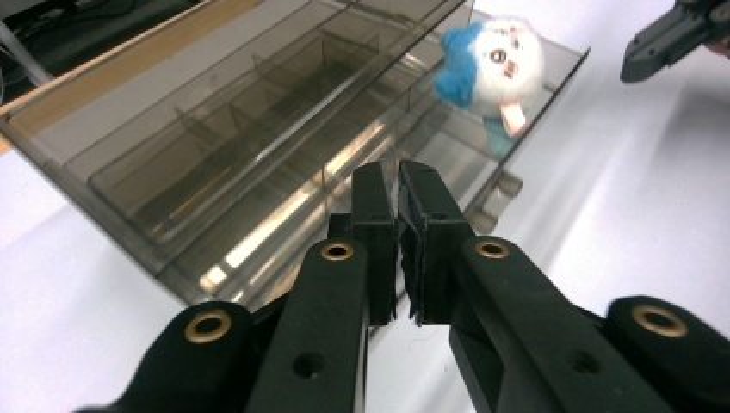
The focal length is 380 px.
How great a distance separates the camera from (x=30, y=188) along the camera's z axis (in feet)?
0.92

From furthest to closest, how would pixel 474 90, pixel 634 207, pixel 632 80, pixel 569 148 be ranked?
1. pixel 569 148
2. pixel 634 207
3. pixel 632 80
4. pixel 474 90

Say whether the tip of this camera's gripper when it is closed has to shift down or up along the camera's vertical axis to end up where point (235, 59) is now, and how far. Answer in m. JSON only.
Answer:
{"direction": "up", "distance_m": 0.100}

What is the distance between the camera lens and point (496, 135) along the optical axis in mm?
202

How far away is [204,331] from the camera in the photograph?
0.205 ft

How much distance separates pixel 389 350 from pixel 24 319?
0.724ft

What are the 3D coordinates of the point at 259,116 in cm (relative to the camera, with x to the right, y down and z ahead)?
(-8.3, -7.1, 29.1)

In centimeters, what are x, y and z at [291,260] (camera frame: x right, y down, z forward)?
(-4.0, 2.9, 20.3)

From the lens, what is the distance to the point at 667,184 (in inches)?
10.70

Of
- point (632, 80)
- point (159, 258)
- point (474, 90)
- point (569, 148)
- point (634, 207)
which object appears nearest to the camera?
point (159, 258)

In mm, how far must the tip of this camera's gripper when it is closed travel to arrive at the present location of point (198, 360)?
66

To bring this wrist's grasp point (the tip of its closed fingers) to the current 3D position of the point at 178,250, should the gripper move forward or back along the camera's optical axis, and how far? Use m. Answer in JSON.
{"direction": "forward", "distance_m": 0.024}

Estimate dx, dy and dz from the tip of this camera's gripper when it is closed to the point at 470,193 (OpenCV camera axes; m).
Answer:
(0.072, -0.005, 0.165)

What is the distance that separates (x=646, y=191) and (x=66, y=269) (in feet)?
1.33

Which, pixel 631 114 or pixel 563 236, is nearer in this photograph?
pixel 563 236

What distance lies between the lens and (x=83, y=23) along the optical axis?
1551 mm

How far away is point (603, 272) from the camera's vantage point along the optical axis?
23.6cm

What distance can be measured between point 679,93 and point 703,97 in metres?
0.02

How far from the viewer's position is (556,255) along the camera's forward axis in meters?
0.24

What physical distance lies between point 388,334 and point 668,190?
23.1cm

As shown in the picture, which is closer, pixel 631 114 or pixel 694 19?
pixel 694 19

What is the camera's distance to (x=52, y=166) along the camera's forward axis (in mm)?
156

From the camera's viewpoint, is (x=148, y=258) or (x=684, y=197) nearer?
(x=148, y=258)

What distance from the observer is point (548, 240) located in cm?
25.0

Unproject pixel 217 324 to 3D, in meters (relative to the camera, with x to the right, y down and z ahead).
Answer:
(-0.025, 0.020, 0.064)

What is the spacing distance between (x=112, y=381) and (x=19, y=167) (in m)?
0.20

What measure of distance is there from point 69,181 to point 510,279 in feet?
0.56
